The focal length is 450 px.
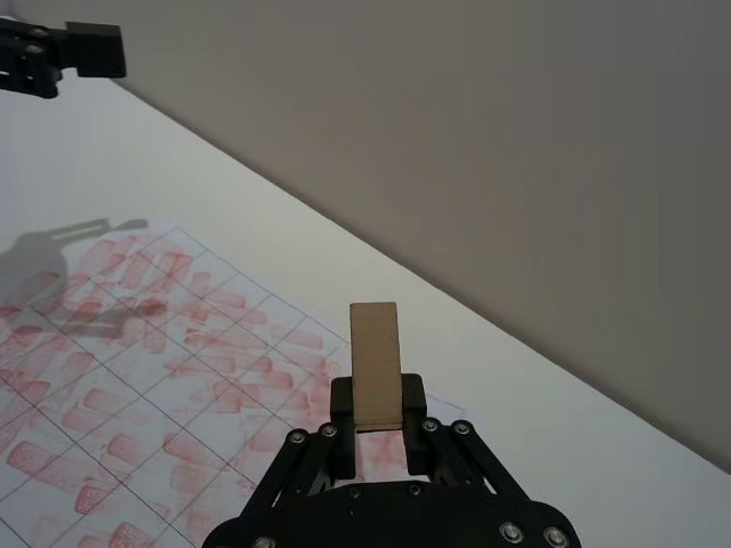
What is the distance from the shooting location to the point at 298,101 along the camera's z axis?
37.3cm

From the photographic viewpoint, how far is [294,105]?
0.377m

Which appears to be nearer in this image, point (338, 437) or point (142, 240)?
point (338, 437)

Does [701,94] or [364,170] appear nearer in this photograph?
[701,94]

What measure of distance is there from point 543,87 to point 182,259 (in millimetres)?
260

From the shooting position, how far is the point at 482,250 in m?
0.349

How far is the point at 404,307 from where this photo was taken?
1.101 feet

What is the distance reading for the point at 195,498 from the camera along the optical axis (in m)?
0.223

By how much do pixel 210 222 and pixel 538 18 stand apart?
0.256m

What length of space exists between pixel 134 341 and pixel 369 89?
0.237 metres

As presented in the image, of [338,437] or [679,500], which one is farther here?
[679,500]

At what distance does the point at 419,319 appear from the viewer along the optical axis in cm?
33.3

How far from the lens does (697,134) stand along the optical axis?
23.9 cm

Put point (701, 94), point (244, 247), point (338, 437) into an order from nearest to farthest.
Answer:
1. point (338, 437)
2. point (701, 94)
3. point (244, 247)

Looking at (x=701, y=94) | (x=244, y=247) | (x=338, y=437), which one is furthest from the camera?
(x=244, y=247)

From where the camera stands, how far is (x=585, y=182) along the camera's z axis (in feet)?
0.928

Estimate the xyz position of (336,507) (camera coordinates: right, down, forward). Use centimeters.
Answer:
(-0.7, 5.5, 10.5)

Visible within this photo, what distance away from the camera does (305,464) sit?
131 millimetres

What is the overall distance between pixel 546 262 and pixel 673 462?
0.535 feet

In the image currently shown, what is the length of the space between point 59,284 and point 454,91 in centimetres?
28.2

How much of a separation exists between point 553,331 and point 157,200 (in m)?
0.323

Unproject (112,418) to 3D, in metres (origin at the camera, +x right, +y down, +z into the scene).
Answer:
(-0.135, 0.077, 0.236)

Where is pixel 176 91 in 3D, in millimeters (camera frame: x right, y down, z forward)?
(-189, -180, 439)
